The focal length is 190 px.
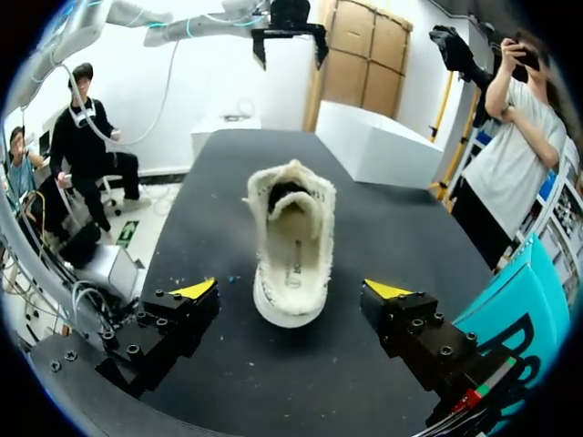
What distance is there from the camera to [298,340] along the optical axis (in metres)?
0.166

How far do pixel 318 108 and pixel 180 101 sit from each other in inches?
43.57

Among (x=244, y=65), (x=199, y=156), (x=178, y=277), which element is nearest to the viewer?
(x=178, y=277)

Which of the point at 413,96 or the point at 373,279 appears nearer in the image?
the point at 373,279

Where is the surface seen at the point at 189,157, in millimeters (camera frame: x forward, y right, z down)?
(1501, -903, -523)

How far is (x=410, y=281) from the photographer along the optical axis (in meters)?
0.236

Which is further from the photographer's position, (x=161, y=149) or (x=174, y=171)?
(x=174, y=171)

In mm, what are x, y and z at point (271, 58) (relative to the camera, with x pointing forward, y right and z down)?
(1082, -148, -1171)

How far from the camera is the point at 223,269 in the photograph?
220mm

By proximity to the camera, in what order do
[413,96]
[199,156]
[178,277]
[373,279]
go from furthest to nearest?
[413,96] → [199,156] → [373,279] → [178,277]

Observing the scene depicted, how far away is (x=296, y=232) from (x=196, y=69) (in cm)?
157.1

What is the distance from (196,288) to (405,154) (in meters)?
0.503

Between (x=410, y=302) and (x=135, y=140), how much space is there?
6.747ft

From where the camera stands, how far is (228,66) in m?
1.077

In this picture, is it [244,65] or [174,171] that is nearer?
[244,65]

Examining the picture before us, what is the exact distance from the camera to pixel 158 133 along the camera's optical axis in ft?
4.224

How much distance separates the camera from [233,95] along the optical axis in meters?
1.234

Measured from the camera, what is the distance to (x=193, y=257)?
0.224m

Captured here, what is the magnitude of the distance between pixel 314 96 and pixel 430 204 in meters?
1.162

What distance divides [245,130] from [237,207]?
46.4cm

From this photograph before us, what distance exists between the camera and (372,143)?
1.245ft

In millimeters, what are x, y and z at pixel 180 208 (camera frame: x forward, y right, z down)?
(292, -188, -13)

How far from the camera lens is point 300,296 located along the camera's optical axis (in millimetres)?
175
